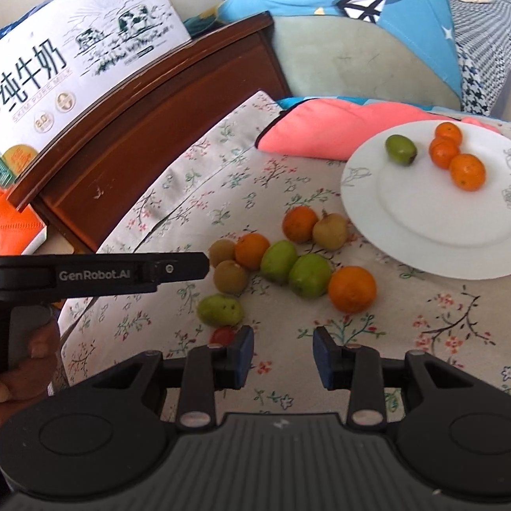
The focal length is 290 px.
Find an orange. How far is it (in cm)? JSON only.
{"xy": [353, 284], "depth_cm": 18.2}
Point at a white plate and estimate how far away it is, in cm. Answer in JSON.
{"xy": [493, 231], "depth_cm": 18.3}
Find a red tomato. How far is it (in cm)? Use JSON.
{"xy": [222, 332], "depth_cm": 20.8}
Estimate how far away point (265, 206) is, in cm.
30.1
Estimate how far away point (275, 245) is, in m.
0.231
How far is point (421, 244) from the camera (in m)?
0.197
